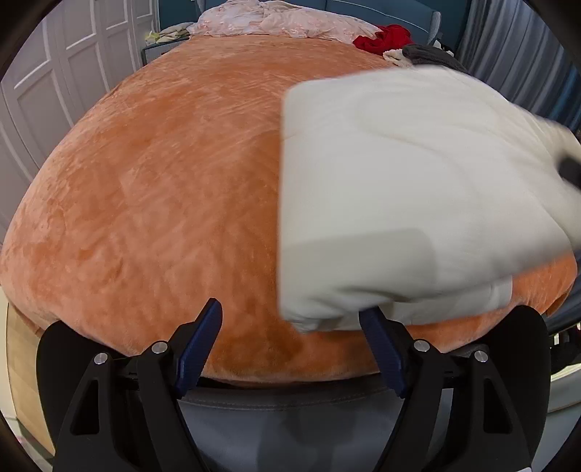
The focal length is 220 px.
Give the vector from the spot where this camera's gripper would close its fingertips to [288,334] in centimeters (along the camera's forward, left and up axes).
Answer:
(4.3, 0.3, -4.0)

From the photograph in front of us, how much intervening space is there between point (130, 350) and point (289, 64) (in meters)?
0.730

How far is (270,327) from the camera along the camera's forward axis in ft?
0.571

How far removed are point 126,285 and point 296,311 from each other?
0.545ft

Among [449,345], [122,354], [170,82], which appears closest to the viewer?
[122,354]

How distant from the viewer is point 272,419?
15.9 centimetres

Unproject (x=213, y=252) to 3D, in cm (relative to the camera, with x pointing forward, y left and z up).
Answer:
(19.5, 7.1, -0.8)

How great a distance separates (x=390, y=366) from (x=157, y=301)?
183 mm

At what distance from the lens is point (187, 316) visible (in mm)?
167

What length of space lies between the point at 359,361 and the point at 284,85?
51.7 cm

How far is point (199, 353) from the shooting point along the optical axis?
7.8 cm

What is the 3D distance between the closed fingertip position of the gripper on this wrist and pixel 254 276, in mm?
68

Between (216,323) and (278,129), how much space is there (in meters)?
0.297

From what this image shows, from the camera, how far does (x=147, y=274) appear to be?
176mm

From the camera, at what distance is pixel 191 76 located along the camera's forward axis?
0.424 meters

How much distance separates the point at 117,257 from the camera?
0.579 ft

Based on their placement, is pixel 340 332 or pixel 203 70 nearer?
pixel 340 332

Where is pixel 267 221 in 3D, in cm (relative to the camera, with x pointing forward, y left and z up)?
(22.0, 2.4, 2.2)

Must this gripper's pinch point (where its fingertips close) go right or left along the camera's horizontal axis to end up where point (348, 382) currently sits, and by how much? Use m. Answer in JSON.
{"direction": "right", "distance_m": 0.054}

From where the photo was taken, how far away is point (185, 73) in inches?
17.26

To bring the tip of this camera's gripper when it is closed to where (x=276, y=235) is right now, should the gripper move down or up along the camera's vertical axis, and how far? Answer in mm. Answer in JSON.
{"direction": "up", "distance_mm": 43}

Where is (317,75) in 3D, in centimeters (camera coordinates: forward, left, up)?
(47.2, -6.9, 44.6)

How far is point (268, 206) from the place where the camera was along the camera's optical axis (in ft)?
0.755

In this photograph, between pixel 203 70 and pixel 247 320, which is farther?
pixel 203 70

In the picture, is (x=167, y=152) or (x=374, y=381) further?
(x=167, y=152)

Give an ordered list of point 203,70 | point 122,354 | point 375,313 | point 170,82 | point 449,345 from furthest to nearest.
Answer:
point 203,70
point 170,82
point 449,345
point 122,354
point 375,313

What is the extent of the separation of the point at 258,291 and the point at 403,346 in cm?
13.3
